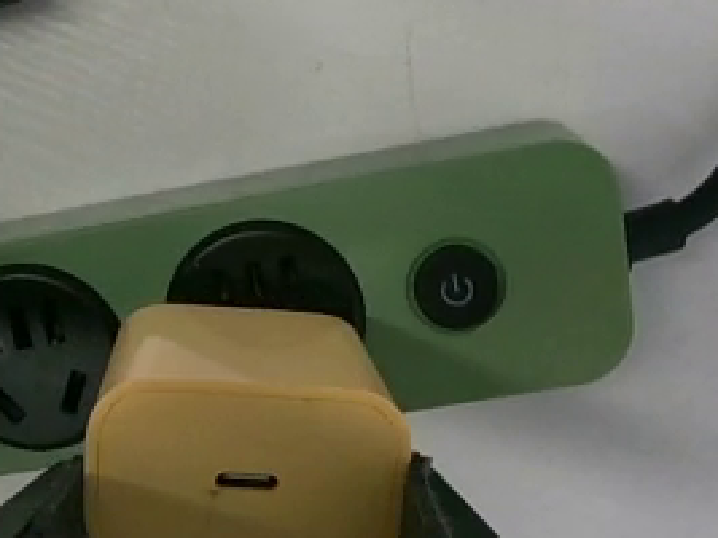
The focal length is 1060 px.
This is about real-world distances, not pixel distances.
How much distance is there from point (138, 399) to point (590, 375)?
92 mm

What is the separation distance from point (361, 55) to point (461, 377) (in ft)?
0.219

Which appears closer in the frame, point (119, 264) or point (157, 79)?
point (119, 264)

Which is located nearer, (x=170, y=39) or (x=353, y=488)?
(x=353, y=488)

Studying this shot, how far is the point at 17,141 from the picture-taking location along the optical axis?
215 mm

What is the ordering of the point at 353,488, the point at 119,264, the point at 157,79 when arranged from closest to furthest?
the point at 353,488, the point at 119,264, the point at 157,79

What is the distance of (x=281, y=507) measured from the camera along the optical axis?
138 mm

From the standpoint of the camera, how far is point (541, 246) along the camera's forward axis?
0.616 feet

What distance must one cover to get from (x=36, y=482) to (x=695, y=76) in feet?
0.491

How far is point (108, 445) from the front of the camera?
0.438 ft

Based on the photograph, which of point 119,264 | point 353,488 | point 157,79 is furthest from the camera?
point 157,79

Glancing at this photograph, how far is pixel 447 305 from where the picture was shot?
7.48 inches

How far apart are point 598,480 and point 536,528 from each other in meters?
0.018

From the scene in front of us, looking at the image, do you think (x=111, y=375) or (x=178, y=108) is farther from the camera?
(x=178, y=108)

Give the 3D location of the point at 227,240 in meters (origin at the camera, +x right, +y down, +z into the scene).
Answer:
(-0.024, -0.005, 0.188)

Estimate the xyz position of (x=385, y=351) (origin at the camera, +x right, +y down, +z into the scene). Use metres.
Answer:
(0.005, 0.015, 0.191)

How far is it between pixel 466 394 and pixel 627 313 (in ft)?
0.104

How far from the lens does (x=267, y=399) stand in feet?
0.441

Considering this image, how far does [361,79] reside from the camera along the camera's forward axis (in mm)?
213

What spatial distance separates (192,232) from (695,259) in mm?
104

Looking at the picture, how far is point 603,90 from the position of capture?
21.4 cm

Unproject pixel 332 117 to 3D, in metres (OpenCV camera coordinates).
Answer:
(-0.006, -0.030, 0.215)

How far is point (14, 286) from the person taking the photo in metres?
0.190
